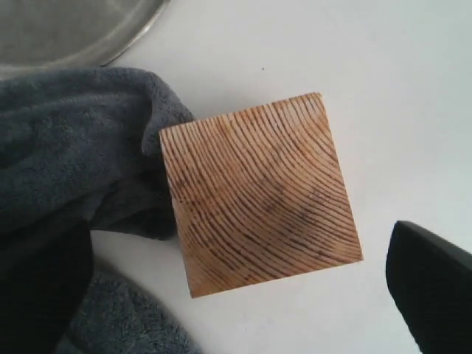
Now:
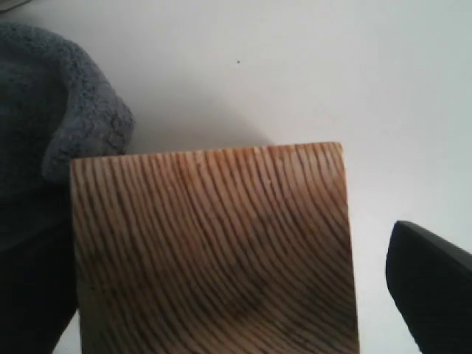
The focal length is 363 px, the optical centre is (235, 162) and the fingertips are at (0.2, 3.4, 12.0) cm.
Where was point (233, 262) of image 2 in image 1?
[262, 177]
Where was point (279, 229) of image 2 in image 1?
[287, 153]
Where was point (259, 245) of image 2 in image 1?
[276, 164]
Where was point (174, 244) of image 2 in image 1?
[223, 170]
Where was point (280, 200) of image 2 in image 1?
[285, 134]
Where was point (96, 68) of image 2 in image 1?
[166, 84]
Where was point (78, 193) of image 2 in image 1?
[165, 148]
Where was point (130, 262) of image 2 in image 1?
[199, 183]
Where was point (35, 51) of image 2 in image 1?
[130, 82]
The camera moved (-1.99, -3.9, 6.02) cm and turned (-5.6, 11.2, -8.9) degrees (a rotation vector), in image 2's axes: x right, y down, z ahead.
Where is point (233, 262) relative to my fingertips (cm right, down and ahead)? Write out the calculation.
Same point in image 1: (262, 177)
Lens distortion: small
Without the rotation = (262, 177) rotated by (5.6, -11.2, 8.9) degrees = (191, 140)
Disparity in y = 140 − 262 = -122 px
Pixels from centre = 140 − 162 = -22 px
Depth = (focal length × move down − pixels from centre × move ahead) / disparity = (363 × (-3.9) − (-22) × 6.02) / (-122) = (-1415.7 − (-132.44)) / (-122) = -1283.26 / (-122) = 10.5 cm
Right of the camera = (x − centre x) × depth / focal length = (233 − 235) × 10.5 / 363 = -0.1 cm
Down from the camera = (y − centre y) × depth / focal length = (262 − 162) × 10.5 / 363 = 2.9 cm
Offset = (right, down, depth) − fingertips = (-0.1, 2.9, 10.5) − (0.2, 3.4, 12.0) = (-0.3, -0.5, -1.5) cm
If I closed now, would that point be between the fingertips? yes
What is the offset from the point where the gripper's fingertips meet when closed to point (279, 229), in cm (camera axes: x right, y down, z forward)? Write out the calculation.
Same point in image 1: (287, 153)
Lens distortion: small
Without the rotation = (287, 153) rotated by (5.6, -11.2, 8.9) degrees = (220, 120)
Disparity in y = 120 − 229 = -109 px
Pixels from centre = 120 − 162 = -42 px
Depth = (focal length × move down − pixels from centre × move ahead) / disparity = (363 × (-3.9) − (-42) × 6.02) / (-109) = (-1415.7 − (-252.84)) / (-109) = -1162.86 / (-109) = 10.7 cm
Right of the camera = (x − centre x) × depth / focal length = (279 − 235) × 10.7 / 363 = 1.3 cm
Down from the camera = (y − centre y) × depth / focal length = (229 − 162) × 10.7 / 363 = 2.0 cm
Offset = (right, down, depth) − fingertips = (1.3, 2.0, 10.7) − (0.2, 3.4, 12.0) = (1.1, -1.4, -1.3) cm
If I closed now, would that point be between the fingertips? maybe
